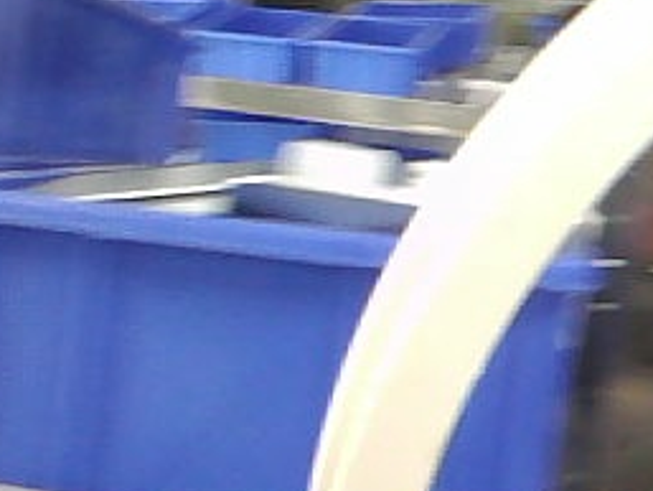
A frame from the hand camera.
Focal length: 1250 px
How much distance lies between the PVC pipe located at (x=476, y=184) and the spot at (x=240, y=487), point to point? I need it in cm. Approximately 55.4 centimeters.
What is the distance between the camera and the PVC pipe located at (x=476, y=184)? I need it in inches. It's 3.9 inches away.
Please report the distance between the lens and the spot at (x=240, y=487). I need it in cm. The depth is 63.6 centimeters.
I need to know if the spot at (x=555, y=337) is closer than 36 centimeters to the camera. no
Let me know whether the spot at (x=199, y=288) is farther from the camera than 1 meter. no
